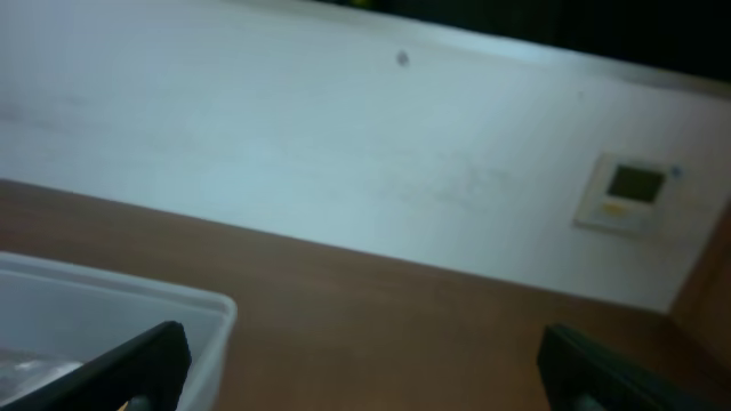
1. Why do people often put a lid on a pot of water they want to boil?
The lid keeps heat in, so the water boils sooner.
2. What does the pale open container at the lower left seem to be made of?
It seems to be made of plastic.
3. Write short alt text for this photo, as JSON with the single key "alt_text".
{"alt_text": "Blurry view of a brown surface with a pale open container, in front of a white wall"}
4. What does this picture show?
It shows a blurry view between two dark gripper fingers of a brown surface with a pale open container at the left, and a white wall behind with a small panel on it.
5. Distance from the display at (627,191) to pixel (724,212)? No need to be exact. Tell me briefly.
Straight-line distance, pixel (724,212) to the display at (627,191): 163 mm.
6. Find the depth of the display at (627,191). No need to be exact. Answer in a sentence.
The display at (627,191) has a depth from the camera of 599 mm.
